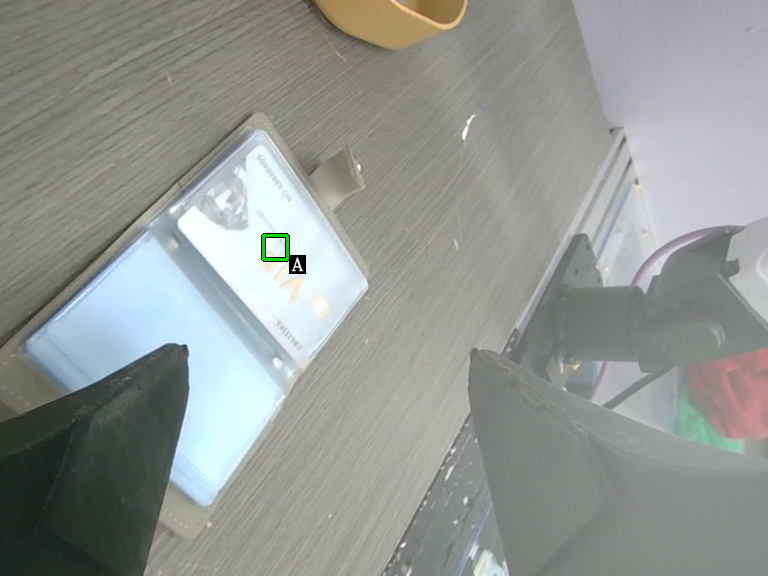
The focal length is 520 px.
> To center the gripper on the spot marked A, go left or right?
Left.
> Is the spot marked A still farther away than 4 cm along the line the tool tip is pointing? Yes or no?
Yes.
